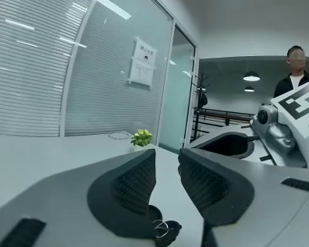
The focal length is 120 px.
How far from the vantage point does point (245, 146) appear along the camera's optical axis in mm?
137

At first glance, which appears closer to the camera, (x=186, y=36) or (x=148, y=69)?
(x=148, y=69)

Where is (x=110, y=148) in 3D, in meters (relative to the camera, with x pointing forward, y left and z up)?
(0.748, 0.276, -0.163)

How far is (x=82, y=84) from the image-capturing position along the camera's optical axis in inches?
30.20

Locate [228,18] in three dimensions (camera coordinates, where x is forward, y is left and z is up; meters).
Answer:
(1.534, -1.566, 2.122)

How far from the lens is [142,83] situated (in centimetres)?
117.4

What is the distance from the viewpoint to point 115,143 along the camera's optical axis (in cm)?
83.3

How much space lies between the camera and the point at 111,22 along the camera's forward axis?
0.733 m

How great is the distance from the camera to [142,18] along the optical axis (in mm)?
919

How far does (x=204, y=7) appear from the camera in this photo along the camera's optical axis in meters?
1.787

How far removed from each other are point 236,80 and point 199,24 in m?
2.466

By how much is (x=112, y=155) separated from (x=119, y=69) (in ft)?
2.313

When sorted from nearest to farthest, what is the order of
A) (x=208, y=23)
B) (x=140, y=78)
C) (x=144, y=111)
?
(x=140, y=78), (x=144, y=111), (x=208, y=23)

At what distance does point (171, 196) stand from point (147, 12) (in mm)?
1561

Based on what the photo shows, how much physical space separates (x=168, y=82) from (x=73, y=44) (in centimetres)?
121.7

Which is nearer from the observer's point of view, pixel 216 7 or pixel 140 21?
pixel 140 21

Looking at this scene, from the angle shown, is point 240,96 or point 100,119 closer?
point 100,119

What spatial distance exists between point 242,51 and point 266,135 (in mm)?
2435

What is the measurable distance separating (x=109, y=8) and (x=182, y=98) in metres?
1.655

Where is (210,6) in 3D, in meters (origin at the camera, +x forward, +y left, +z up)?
(1.704, -1.312, 2.749)

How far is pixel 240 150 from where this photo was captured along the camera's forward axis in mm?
144

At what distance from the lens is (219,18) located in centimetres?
164.5

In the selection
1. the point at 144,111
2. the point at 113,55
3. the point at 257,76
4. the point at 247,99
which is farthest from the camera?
the point at 247,99
